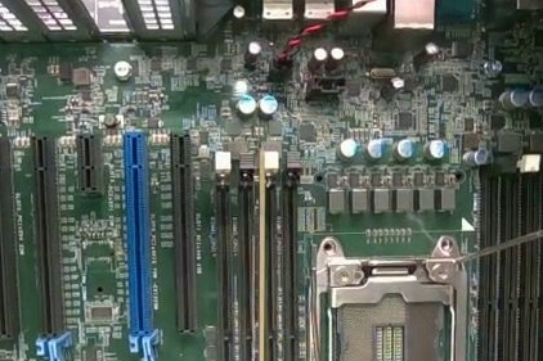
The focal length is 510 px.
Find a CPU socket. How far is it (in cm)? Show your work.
Location: (394, 312)
Endpoints: (319, 340), (466, 340)
Apparent span = 466 - 319 = 147 px
Physical span ~ 7.1 cm
Distance = focal length * physical span / apparent span = 510 * 7.1 / 147 = 24.6 cm
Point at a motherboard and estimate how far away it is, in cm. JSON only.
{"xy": [214, 220], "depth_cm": 23.5}
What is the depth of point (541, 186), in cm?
24.0
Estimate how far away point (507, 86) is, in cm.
23.8
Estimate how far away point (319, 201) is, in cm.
23.7
